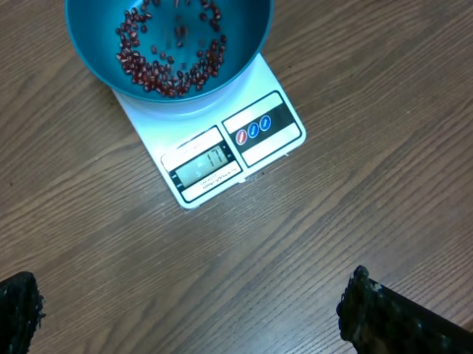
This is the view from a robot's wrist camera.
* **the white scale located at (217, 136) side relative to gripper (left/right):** Right.
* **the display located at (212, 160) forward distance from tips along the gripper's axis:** 23.5 centimeters.
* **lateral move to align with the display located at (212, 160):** Right by 1.6 centimeters.
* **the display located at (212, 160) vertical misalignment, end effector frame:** Down by 5.8 centimeters.
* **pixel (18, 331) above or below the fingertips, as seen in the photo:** Below.
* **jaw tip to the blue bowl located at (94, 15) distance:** 28.4 centimeters.
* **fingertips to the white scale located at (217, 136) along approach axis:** 24.6 centimeters.
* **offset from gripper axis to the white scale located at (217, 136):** Right by 2.1 centimeters, then down by 3.5 centimeters.
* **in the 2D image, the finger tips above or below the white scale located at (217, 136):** Below.
